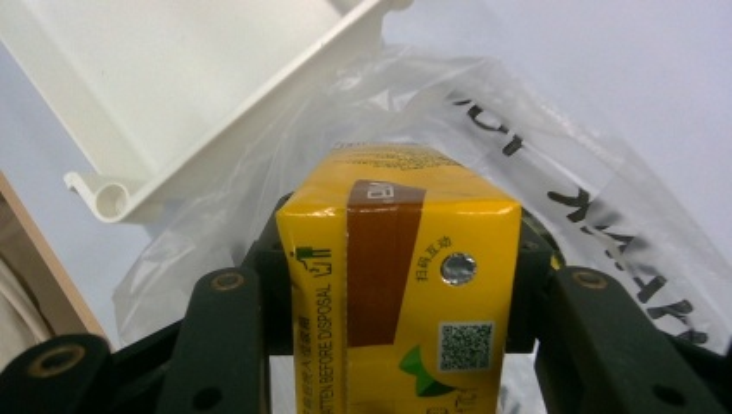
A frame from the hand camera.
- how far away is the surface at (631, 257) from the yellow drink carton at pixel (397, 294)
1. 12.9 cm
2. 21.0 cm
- 2. 21.0 cm
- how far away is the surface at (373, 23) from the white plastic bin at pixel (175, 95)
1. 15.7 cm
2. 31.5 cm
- 1. 15.7 cm
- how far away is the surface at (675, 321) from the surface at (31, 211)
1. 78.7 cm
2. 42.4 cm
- 2. 42.4 cm
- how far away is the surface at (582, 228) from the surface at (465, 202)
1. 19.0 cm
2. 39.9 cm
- 1. 19.0 cm
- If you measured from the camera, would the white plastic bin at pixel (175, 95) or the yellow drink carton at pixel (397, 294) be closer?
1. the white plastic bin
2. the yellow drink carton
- 2. the yellow drink carton
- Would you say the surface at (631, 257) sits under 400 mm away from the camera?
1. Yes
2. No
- 1. Yes
